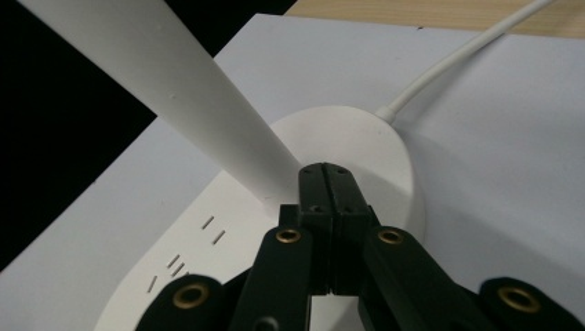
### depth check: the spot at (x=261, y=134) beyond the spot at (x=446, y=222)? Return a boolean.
False

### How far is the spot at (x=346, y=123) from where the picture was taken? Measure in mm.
Roughly 138 millimeters.

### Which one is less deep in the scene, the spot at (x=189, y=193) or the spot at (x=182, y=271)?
The spot at (x=182, y=271).

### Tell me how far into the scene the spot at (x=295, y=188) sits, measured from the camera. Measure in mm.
Roughly 100 millimeters.

